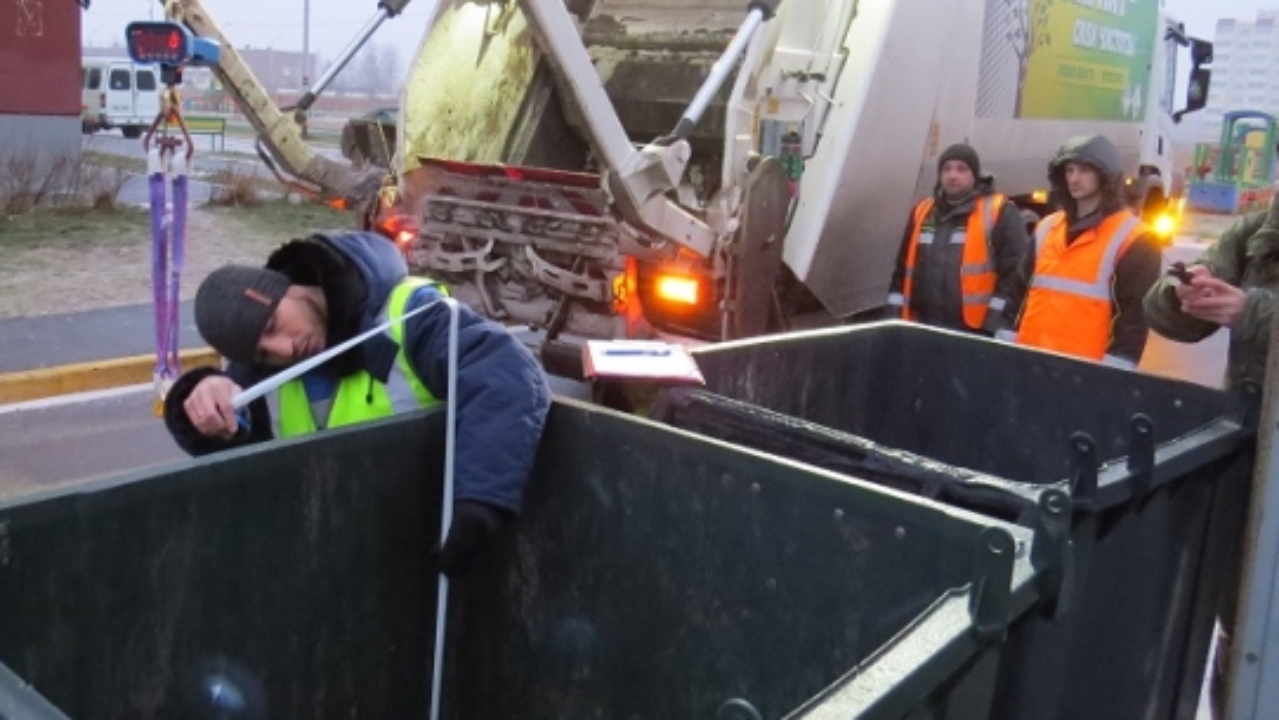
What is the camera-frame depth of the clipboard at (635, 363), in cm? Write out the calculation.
Edge pixels: (582, 360), (698, 366)
Physical size across the line of sight ~ 24.2 cm
Size in the image = sqrt((698 - 582)**2 + (366 - 360)**2) = 116 px
Focal length ~ 1200 px
Distance = focal length * physical size / size in the image = 1200 * 24.2 / 116 = 250.3 cm
